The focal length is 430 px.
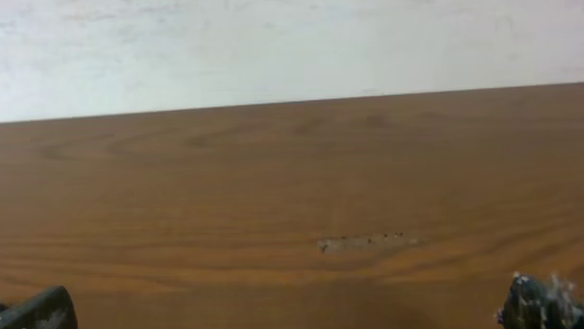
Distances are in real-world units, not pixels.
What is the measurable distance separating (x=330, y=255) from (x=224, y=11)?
0.35m

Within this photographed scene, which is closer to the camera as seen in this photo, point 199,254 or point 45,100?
point 199,254

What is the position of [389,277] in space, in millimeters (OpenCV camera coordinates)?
(73, 85, 322)

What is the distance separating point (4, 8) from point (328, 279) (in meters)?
0.54

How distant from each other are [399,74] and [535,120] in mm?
175

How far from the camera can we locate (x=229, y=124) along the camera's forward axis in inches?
22.10

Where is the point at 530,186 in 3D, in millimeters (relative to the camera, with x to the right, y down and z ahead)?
(224, 21, 405)

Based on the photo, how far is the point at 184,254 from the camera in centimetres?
35.6

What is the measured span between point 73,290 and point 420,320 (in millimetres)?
264

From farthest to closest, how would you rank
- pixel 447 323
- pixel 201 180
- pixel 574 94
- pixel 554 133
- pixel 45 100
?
1. pixel 45 100
2. pixel 574 94
3. pixel 554 133
4. pixel 201 180
5. pixel 447 323

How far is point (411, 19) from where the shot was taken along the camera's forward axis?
0.55 m

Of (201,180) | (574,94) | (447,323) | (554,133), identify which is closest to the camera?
(447,323)

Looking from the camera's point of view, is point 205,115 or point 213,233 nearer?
point 213,233

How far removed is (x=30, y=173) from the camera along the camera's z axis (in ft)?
1.62

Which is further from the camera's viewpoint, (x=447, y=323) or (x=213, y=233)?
(x=213, y=233)

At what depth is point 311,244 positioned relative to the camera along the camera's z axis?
35.7 cm

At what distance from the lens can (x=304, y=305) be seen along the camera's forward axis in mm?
304

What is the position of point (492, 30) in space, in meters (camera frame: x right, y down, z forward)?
(0.257, -0.171, 0.557)

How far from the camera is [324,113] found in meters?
0.57

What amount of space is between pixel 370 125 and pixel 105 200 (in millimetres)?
317

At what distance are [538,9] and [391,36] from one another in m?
0.18

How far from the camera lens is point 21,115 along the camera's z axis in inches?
24.31

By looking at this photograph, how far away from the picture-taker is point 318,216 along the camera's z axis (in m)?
0.39
